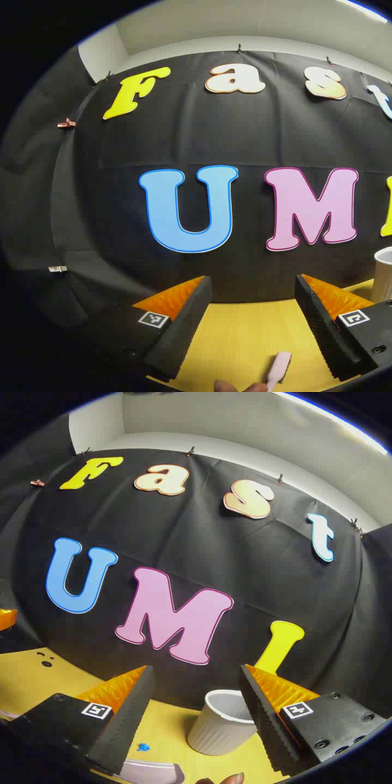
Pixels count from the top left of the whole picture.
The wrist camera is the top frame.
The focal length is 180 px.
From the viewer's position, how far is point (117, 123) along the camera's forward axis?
0.567 meters

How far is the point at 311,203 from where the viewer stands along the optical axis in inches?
16.60

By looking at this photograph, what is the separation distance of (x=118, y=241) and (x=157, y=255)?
167 millimetres

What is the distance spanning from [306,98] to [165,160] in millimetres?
517

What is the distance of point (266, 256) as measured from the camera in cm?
47.2

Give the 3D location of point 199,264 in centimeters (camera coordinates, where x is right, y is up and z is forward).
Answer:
(0.0, -24.8, 52.1)

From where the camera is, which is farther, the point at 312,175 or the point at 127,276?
the point at 127,276

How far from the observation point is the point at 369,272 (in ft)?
1.222

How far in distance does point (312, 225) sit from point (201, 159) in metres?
0.399

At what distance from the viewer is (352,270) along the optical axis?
39.4 cm

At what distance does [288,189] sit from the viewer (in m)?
0.437

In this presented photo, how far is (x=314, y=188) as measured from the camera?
0.421 m

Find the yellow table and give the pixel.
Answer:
(238, 337)

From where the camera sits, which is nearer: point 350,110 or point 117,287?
point 350,110

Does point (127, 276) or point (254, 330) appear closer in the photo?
point (254, 330)

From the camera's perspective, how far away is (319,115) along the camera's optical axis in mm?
401

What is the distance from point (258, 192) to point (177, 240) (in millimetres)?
291

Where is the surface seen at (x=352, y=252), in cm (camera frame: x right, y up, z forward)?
(52.0, -23.3, 39.1)
